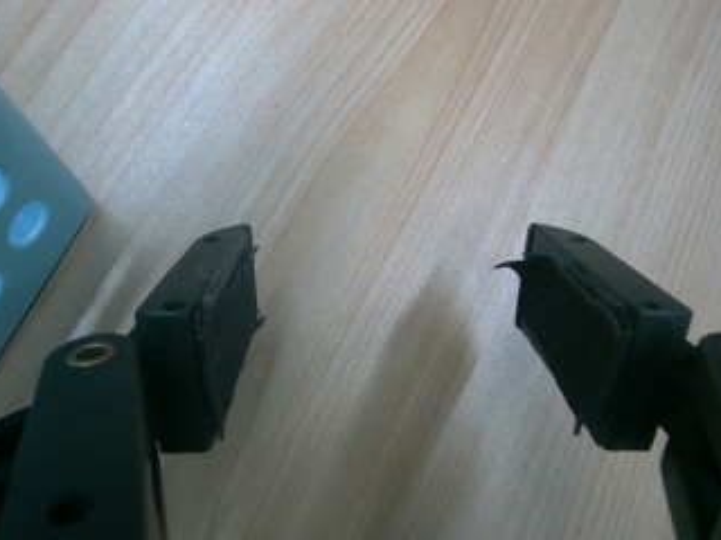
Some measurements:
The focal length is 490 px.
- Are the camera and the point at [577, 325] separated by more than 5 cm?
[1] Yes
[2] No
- [1] Yes
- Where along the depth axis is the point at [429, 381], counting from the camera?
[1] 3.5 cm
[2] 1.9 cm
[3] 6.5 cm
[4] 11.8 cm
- [4] 11.8 cm
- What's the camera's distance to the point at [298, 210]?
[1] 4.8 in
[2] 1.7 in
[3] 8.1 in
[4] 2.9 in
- [1] 4.8 in
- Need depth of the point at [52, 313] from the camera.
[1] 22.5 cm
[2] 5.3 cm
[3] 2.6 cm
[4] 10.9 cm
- [4] 10.9 cm
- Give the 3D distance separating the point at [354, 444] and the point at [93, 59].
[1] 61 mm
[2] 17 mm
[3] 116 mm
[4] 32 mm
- [3] 116 mm
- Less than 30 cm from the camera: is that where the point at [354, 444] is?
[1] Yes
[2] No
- [1] Yes
